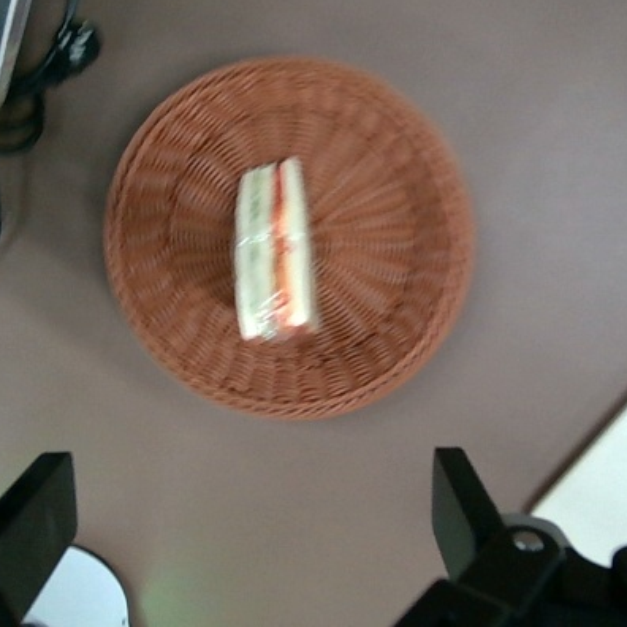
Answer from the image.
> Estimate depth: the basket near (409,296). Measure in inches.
Approximately 21.0 in
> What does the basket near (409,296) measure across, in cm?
Approximately 29.1 cm
